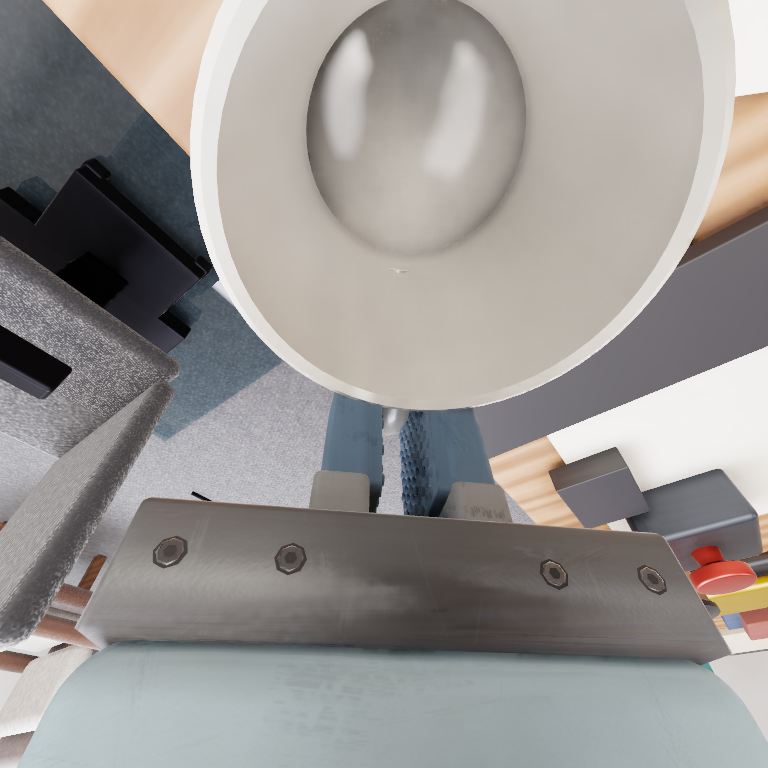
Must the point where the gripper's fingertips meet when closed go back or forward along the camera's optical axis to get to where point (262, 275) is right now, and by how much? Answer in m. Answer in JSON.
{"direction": "back", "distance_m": 0.047}

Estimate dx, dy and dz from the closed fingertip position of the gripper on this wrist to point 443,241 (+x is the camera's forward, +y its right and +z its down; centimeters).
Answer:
(2.7, 2.2, -6.2)

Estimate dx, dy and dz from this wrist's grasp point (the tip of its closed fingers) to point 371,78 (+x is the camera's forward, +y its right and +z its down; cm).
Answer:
(-0.8, -0.7, -10.1)

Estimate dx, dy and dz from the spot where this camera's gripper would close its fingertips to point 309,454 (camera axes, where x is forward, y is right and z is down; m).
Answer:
(1.589, -0.343, 0.320)

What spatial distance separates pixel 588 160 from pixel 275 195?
8.0 centimetres

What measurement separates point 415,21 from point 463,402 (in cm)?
11.7

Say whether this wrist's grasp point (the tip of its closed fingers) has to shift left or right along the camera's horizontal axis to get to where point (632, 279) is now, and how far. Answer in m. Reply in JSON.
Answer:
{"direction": "right", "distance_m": 0.049}

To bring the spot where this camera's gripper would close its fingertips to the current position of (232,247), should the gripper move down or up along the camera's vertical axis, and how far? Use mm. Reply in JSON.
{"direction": "up", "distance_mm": 28}

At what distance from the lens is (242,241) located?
3.01 inches

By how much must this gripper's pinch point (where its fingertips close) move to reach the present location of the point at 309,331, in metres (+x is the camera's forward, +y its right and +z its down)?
(-0.037, -0.021, -0.015)

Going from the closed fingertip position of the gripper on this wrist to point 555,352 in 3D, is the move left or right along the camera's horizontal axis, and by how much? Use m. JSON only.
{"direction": "right", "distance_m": 0.039}

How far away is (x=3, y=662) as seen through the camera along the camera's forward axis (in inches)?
74.74

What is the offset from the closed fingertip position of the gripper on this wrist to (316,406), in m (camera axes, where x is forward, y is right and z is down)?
(1.384, -0.274, 0.089)

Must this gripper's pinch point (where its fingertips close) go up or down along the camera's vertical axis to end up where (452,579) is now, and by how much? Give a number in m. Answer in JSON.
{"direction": "down", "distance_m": 0.029}

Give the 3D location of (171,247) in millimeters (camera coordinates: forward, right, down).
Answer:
(1014, -571, -367)

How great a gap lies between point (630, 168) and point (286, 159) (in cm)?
8.7

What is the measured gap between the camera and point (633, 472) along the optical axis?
1.713 ft

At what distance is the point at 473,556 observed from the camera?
0.063 m

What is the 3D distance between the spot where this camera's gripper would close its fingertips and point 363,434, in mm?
46

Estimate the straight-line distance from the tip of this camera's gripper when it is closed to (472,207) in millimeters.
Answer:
81
